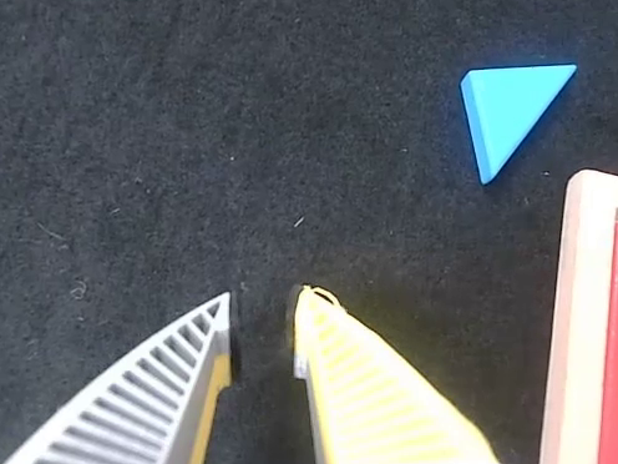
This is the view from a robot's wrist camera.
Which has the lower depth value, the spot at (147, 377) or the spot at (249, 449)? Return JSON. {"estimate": "spot at (147, 377)"}
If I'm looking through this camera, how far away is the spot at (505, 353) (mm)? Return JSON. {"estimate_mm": 157}
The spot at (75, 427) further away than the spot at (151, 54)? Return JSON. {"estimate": false}
